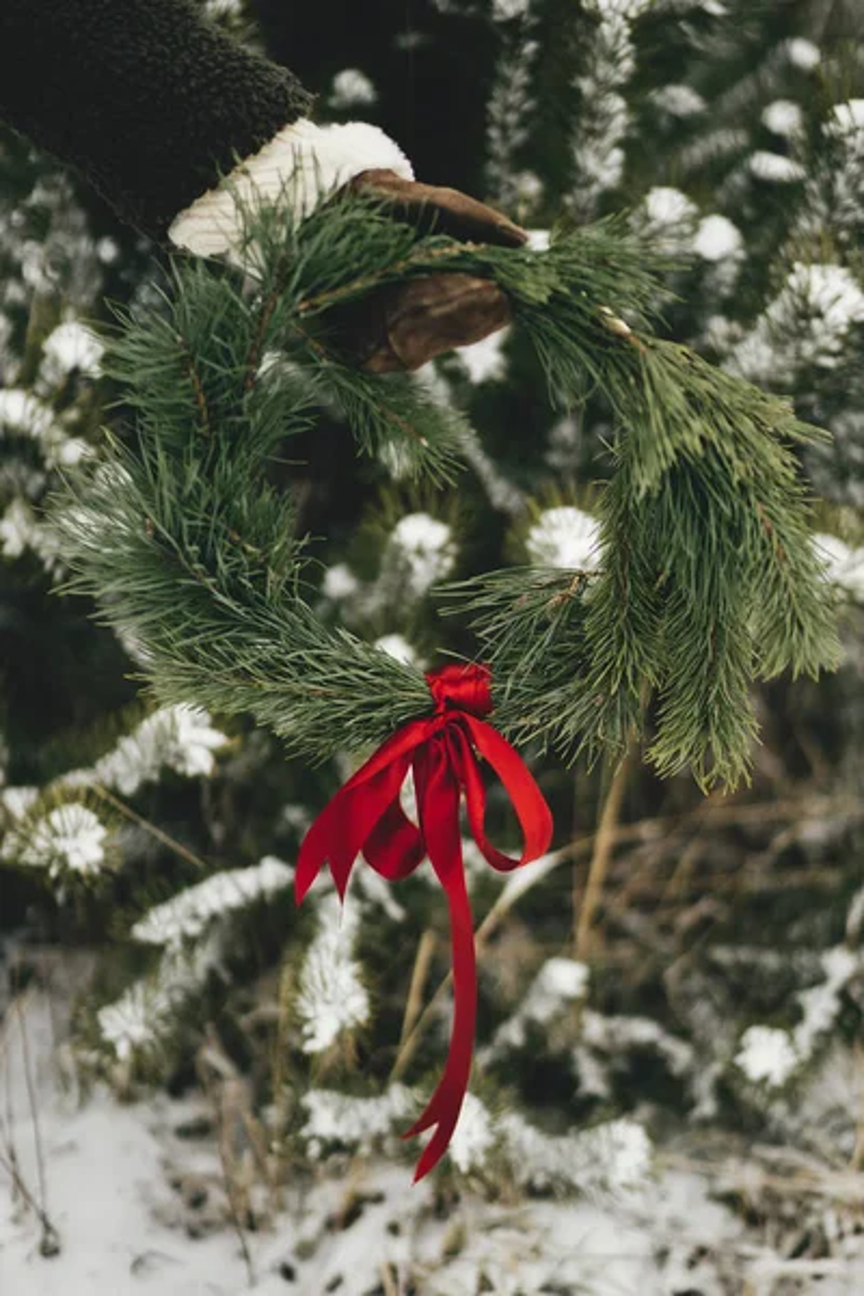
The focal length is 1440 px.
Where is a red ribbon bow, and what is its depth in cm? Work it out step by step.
Pixel: (433, 839)
Opposite edges: (428, 1171), (437, 670)
Size in pixels = √((437 - 428)² + (1171 - 670)²) = 501 px
Real size ≈ 25.3 cm
Depth = focal length × real size / size in pixels = 1440 × 25.3 / 501 = 72.7 cm
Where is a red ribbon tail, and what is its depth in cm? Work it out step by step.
Pixel: (465, 955)
Opposite edges: (439, 752), (439, 1158)
Size in pixels = 1158 - 752 = 406 px
Real size ≈ 20.5 cm
Depth = focal length × real size / size in pixels = 1440 × 20.5 / 406 = 72.7 cm
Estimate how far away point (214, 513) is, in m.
0.69
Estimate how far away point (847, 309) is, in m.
1.05
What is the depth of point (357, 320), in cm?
71.0
